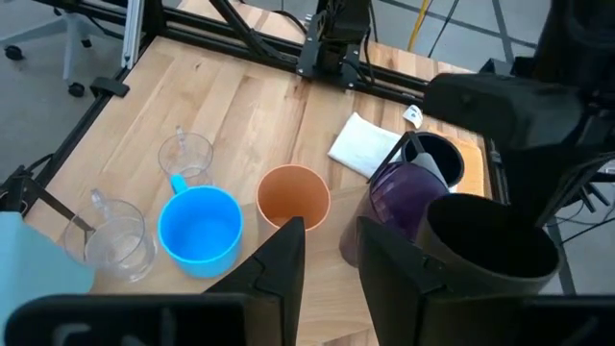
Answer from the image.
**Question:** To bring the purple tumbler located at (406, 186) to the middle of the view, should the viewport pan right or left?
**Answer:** Right

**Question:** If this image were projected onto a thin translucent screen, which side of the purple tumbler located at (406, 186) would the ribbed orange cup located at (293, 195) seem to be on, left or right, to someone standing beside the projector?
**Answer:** Left

